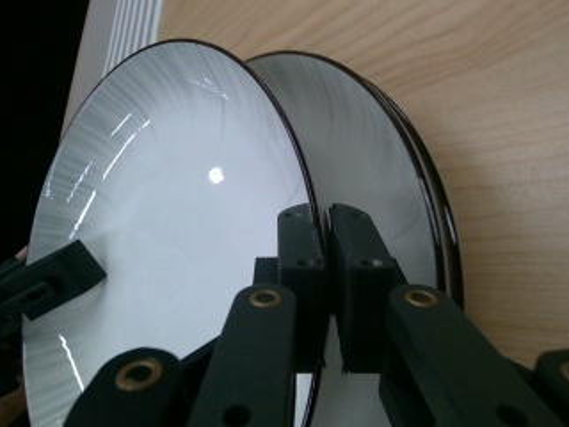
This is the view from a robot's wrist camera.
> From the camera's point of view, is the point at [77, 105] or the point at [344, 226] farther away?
The point at [77, 105].
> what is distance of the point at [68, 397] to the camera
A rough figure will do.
7 inches, roughly.
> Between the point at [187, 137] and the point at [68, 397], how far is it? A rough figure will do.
I'd say 5 inches.
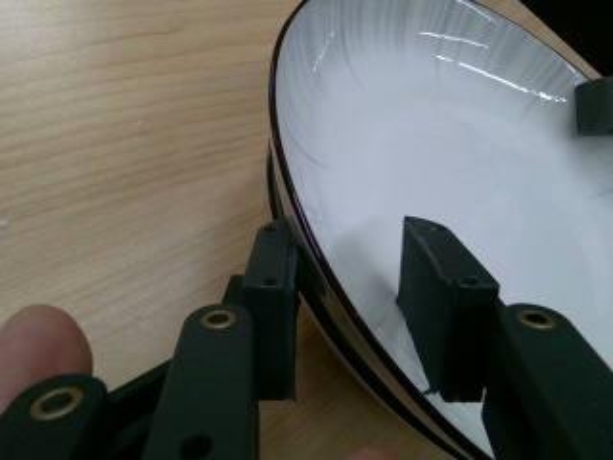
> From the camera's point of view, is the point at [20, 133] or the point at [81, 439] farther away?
The point at [20, 133].
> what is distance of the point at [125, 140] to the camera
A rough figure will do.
6 inches, roughly.
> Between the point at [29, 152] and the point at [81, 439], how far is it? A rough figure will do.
I'd say 5 inches.
